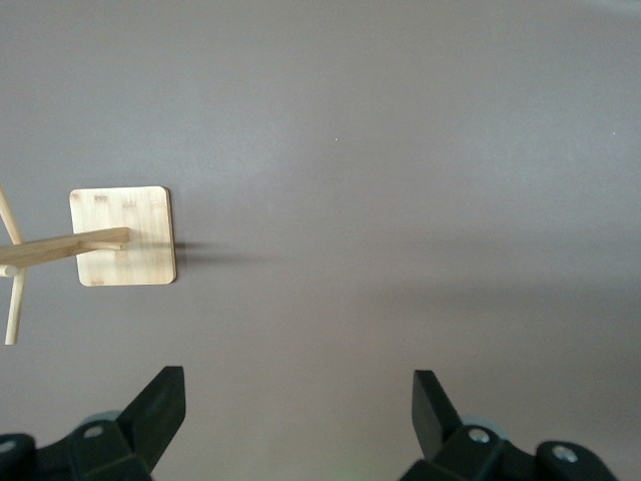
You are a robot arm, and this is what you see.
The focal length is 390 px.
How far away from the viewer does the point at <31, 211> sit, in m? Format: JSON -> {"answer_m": 0.641}
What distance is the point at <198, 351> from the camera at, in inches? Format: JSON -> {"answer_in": 26.2}
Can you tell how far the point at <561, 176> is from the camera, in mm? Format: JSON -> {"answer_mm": 613}
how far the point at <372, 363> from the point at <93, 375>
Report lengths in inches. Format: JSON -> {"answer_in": 19.2}
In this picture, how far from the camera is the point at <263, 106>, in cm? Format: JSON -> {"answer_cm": 61.0}
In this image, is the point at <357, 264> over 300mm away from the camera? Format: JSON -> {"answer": true}
